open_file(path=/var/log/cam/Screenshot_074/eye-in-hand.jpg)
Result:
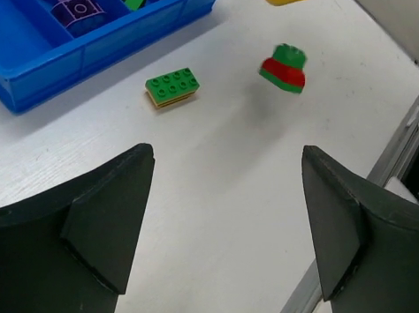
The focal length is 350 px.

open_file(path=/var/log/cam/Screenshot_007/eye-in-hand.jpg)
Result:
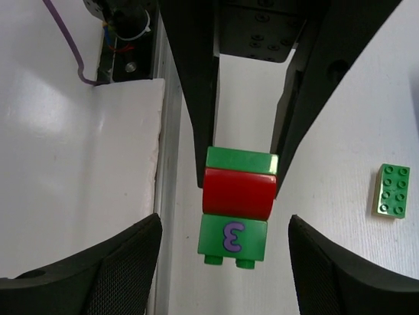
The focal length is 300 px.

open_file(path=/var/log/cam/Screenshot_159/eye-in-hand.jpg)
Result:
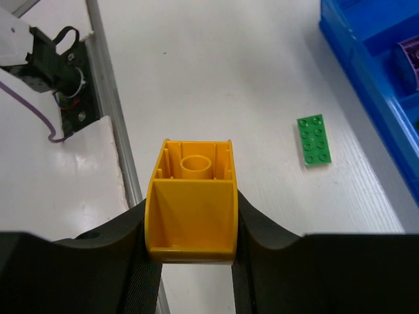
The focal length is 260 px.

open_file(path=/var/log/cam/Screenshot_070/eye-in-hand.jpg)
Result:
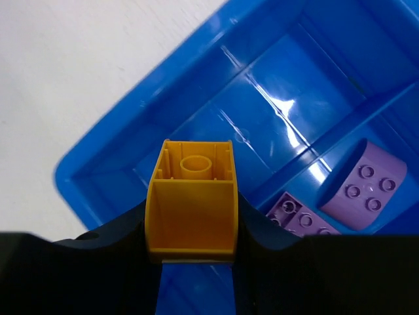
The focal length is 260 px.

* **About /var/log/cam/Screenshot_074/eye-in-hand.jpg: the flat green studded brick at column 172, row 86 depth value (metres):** 0.444
